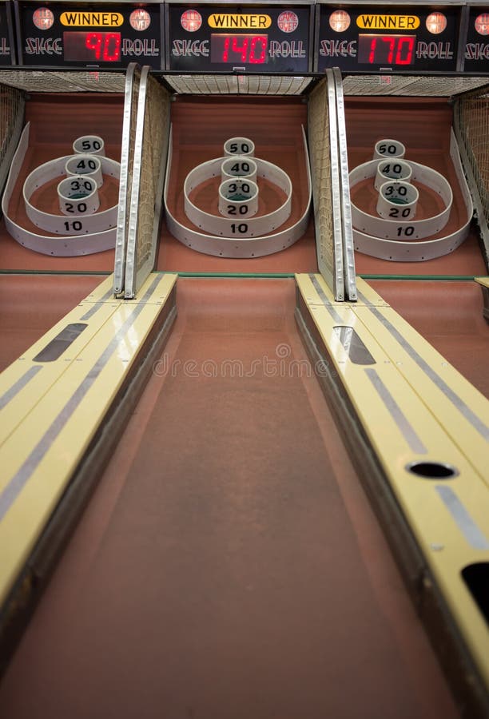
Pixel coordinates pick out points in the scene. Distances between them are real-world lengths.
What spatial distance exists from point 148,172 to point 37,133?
4.46 ft

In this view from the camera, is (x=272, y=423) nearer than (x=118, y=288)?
Yes

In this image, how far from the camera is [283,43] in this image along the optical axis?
4105mm

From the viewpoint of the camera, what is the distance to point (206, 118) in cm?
430

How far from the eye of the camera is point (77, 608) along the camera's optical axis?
1217mm

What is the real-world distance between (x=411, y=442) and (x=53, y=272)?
2501mm

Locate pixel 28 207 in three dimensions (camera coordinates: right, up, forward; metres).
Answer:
(-1.38, 0.97, 3.72)

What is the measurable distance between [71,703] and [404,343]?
178 cm

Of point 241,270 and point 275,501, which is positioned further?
point 241,270

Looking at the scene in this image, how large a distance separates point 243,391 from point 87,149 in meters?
2.65

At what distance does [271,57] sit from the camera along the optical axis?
4.12 metres

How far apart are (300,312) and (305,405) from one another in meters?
1.00

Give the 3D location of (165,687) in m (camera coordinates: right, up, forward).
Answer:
(-0.14, -0.58, 1.04)

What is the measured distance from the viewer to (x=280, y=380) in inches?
95.7

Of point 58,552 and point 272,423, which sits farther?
point 272,423

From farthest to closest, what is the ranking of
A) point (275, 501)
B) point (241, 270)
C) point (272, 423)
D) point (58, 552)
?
point (241, 270)
point (272, 423)
point (275, 501)
point (58, 552)

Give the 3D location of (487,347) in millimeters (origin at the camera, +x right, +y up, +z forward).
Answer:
(1190, 57, 2859)

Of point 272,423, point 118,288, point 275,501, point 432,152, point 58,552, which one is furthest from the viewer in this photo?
point 432,152

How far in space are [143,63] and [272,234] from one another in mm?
1686

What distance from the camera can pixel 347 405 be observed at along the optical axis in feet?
6.40

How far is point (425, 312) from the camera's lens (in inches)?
126

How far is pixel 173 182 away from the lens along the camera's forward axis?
4.00 m

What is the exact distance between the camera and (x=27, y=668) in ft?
3.53
